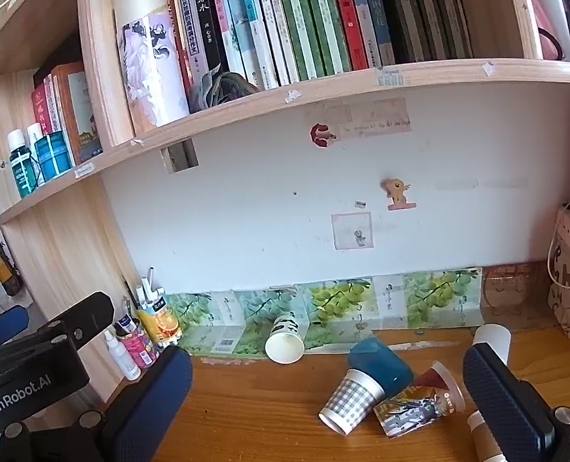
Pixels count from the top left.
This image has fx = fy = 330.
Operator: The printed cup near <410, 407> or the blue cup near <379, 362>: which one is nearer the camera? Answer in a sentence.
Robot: Of the printed cup near <410, 407> and the blue cup near <379, 362>, the lower depth value goes to the printed cup.
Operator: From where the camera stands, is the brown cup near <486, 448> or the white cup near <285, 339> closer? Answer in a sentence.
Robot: For the brown cup near <486, 448> versus the white cup near <285, 339>, closer to the camera is the brown cup.
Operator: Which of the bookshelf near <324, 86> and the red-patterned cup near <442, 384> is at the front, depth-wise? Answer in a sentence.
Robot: From the camera's viewpoint, the closer of the bookshelf near <324, 86> and the red-patterned cup near <442, 384> is the bookshelf.
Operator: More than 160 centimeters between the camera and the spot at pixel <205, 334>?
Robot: No.
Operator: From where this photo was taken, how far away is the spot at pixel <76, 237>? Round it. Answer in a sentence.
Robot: The camera depth at the spot at pixel <76, 237> is 61 centimeters.
